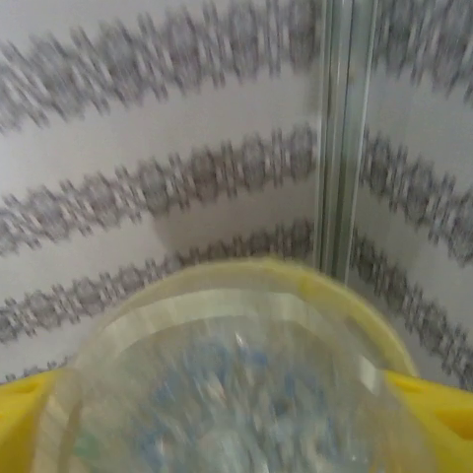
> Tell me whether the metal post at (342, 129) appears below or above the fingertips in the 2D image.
above
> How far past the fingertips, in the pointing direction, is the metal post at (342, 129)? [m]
0.375 m
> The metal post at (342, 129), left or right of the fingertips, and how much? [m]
0.144 m to the right
